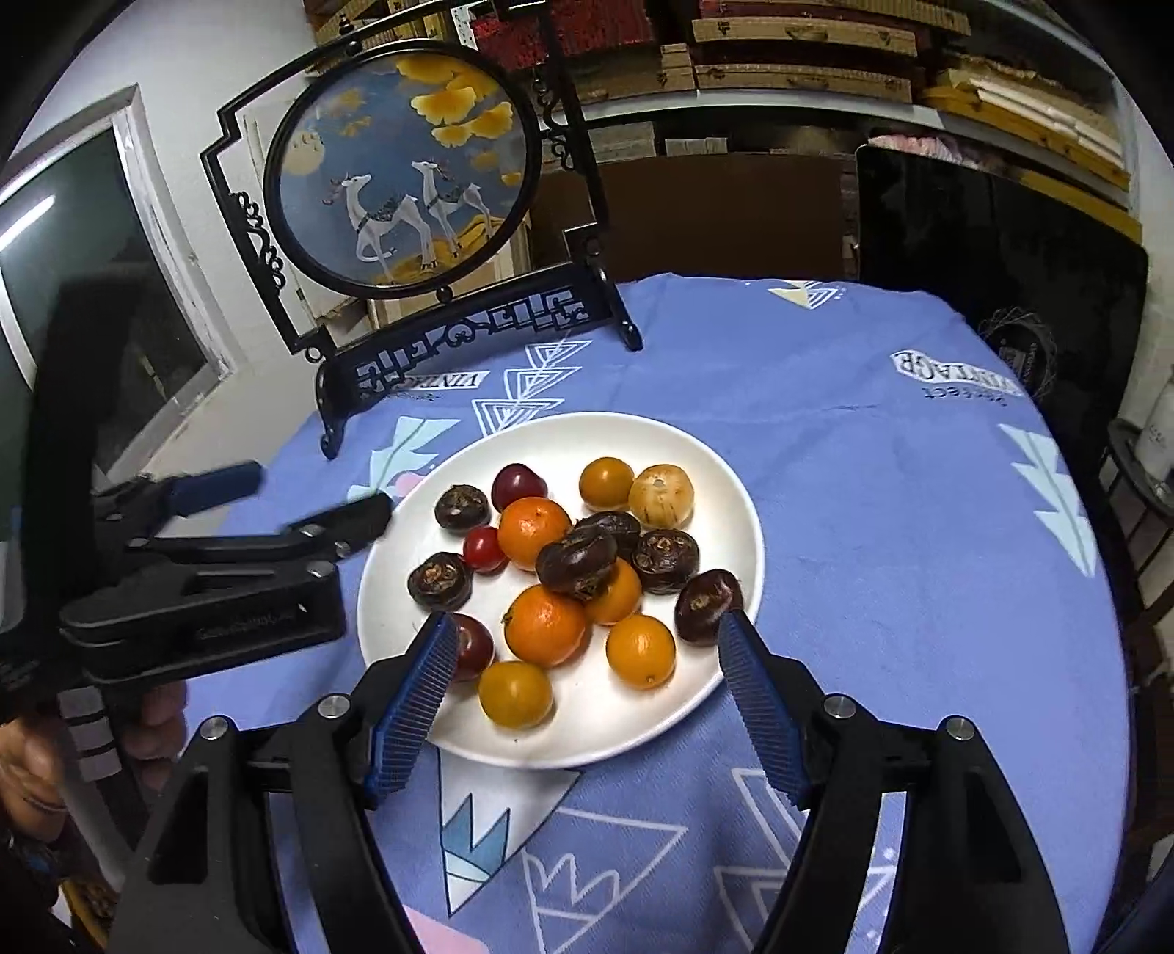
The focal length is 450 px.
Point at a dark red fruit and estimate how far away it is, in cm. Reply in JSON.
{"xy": [515, 481], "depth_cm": 29.9}
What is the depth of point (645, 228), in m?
1.002
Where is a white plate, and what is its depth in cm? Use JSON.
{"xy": [601, 717], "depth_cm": 21.3}
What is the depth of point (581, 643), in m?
0.248
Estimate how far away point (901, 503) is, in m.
0.260
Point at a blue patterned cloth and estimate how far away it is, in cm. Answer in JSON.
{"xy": [935, 574], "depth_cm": 22.0}
